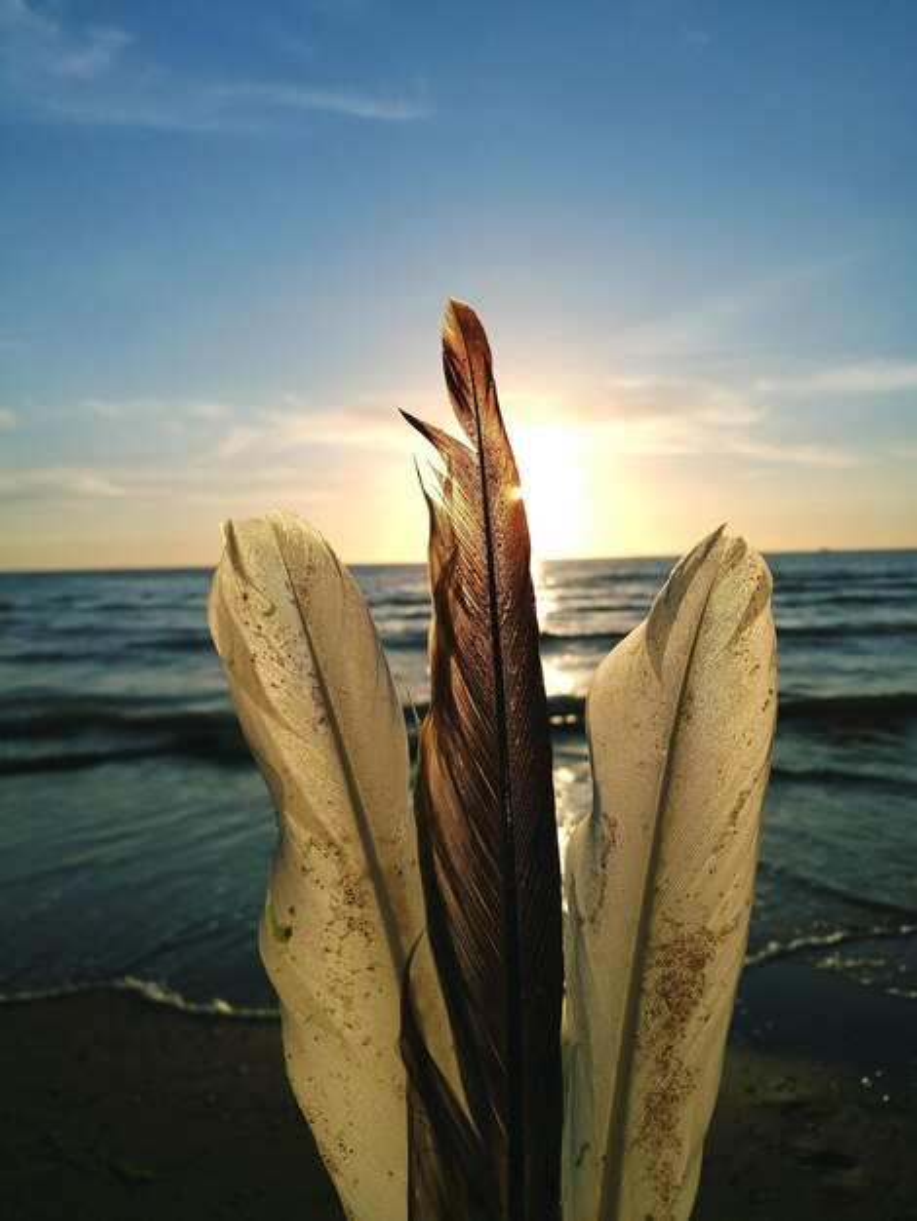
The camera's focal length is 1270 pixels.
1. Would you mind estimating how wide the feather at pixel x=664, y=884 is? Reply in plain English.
From the image, the width of the feather at pixel x=664, y=884 is estimated at 3.3 cm.
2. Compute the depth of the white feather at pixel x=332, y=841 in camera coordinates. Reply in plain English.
The distance from the camera to the white feather at pixel x=332, y=841 is 23.2 cm.
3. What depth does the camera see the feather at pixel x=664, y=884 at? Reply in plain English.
The distance between the camera and the feather at pixel x=664, y=884 comes out to 23.6 cm.
